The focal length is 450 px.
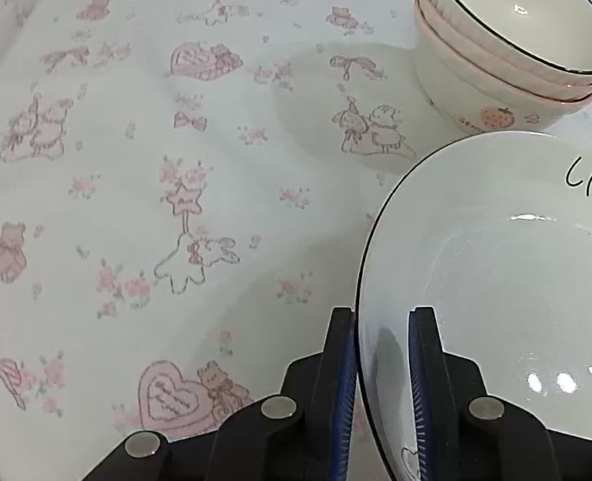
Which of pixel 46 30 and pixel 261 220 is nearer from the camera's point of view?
pixel 261 220

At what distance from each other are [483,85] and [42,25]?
0.30 meters

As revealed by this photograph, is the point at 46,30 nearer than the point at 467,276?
No

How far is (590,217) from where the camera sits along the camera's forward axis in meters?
0.18

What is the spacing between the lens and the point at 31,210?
192 millimetres

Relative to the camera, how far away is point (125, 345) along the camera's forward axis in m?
0.17

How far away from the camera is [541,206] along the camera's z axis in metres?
0.18

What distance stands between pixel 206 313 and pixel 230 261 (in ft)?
0.09

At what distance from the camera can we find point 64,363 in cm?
16.1

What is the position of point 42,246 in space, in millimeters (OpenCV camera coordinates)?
(-118, 5, 184)

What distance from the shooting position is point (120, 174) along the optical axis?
209 millimetres

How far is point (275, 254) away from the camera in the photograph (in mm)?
197

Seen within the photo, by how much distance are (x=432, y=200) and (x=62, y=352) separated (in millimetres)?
160

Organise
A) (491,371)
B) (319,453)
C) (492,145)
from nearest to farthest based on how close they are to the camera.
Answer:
(319,453) < (491,371) < (492,145)

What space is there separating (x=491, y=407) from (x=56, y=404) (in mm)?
157

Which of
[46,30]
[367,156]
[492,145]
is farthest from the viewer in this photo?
[46,30]

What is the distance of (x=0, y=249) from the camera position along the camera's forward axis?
0.18 metres

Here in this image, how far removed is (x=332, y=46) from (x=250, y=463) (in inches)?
10.58

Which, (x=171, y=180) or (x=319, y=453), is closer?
(x=319, y=453)

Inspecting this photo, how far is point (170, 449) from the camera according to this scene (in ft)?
0.25

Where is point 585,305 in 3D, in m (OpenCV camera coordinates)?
(0.126, 0.031, 0.168)

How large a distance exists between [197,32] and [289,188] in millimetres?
138

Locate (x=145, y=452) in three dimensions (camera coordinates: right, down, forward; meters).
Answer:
(-0.029, 0.038, 0.073)
